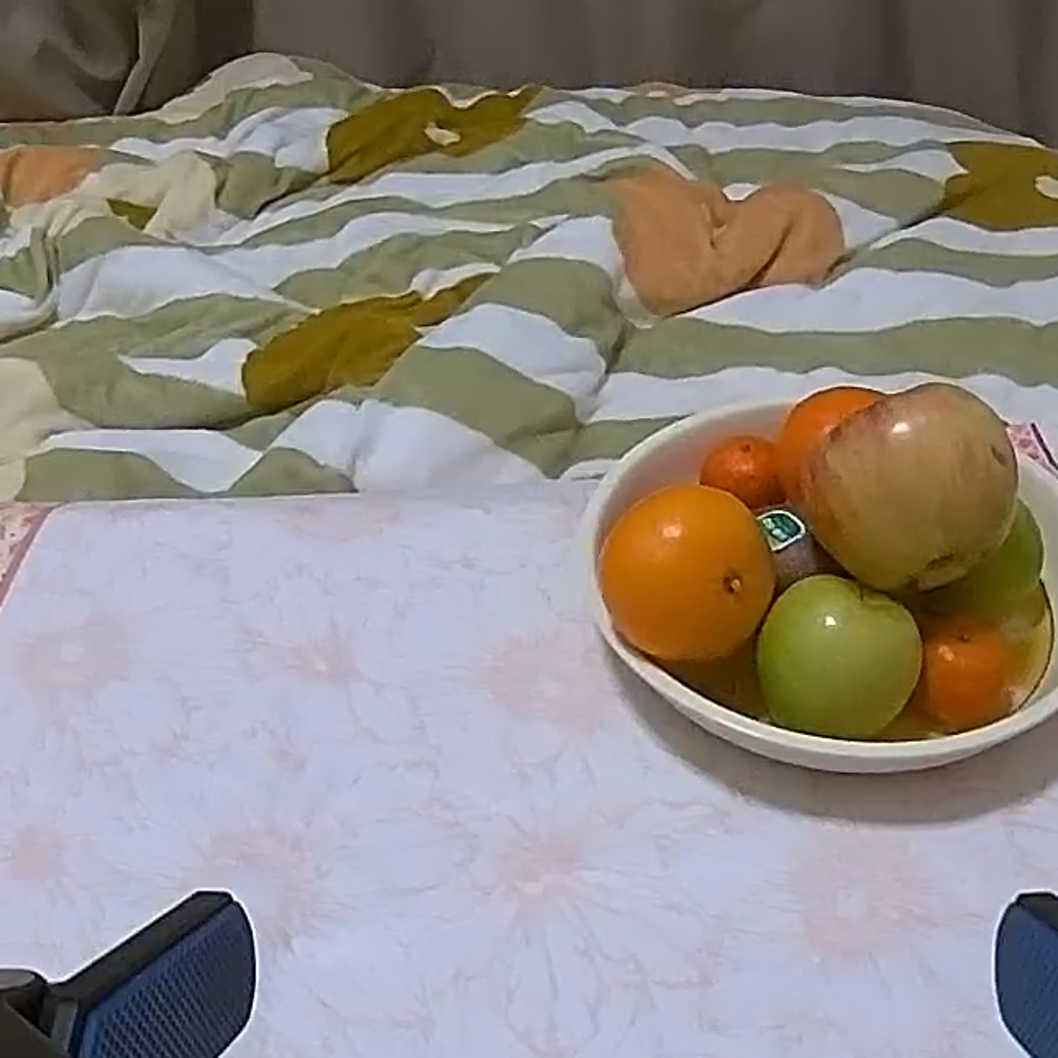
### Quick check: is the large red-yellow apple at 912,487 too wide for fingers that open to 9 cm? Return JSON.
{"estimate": false}

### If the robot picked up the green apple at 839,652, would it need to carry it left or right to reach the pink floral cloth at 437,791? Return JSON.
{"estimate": "left"}

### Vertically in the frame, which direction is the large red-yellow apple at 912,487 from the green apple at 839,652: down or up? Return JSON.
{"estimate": "up"}

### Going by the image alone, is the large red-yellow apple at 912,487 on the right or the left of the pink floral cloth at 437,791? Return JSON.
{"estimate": "right"}

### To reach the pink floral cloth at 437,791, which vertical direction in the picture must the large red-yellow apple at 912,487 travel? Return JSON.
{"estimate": "down"}

